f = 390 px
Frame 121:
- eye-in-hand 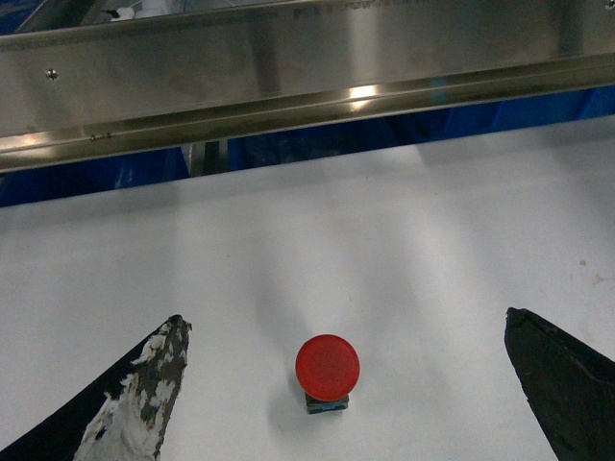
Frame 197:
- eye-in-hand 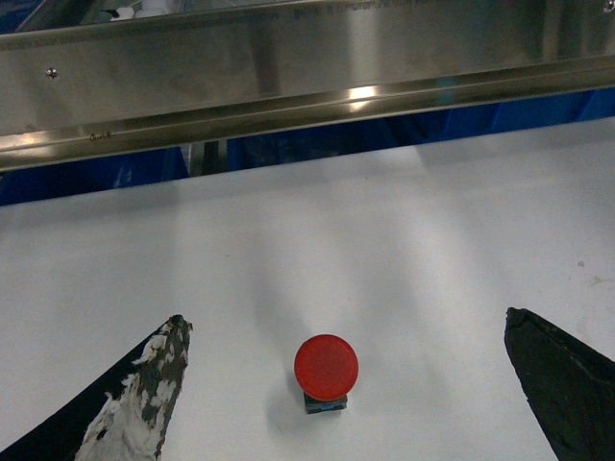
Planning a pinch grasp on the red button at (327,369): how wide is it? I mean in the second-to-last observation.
That'd be about 1.5 inches.
